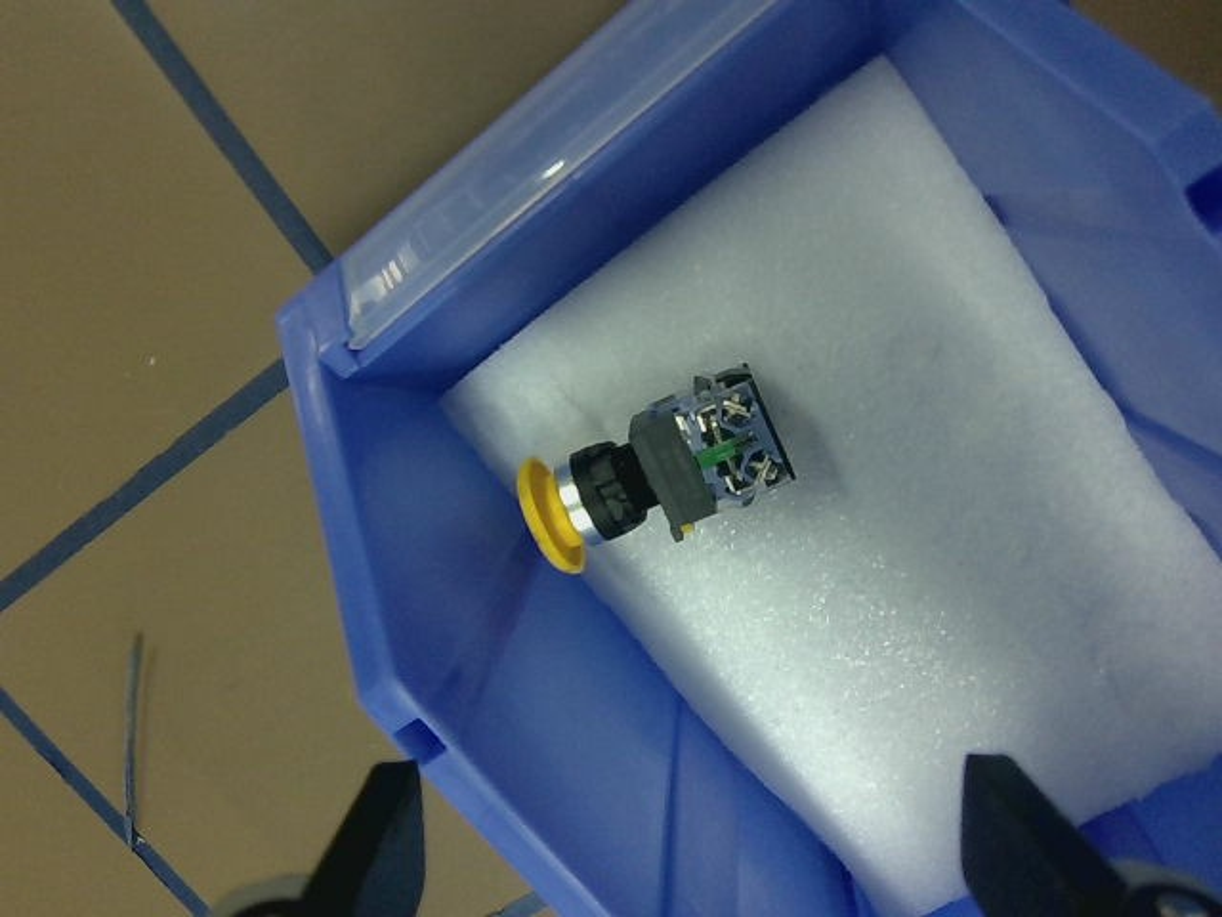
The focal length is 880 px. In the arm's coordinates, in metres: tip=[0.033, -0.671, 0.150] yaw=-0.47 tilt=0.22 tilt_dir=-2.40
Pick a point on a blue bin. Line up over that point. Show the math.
Blue bin: pixel (503, 677)
Spot straight below the gripper: (685, 529)
Error right in the picture ≈ -0.045 m
Error up in the picture ≈ -0.014 m
Picture right, in the arm's axes = (cos(yaw), sin(yaw)) = (cos(-0.47), sin(-0.47)) = (0.892, -0.453)
Picture up, in the arm's axes = (-sin(yaw), cos(yaw)) = (0.453, 0.892)
Move = error right · picture right + error up · picture up = -0.045 · (0.892, -0.453) + (-0.014) · (0.453, 0.892) = (-0.046, 0.008) m
Target = tip + move = (0.033, -0.671) + (-0.046, 0.008) = (-0.013, -0.663) m
Distance to move = √((-0.046)² + 0.008²) = 0.047 m
Already lined up (within 0.02 m)? 0.047 ≥ 0.02, so no
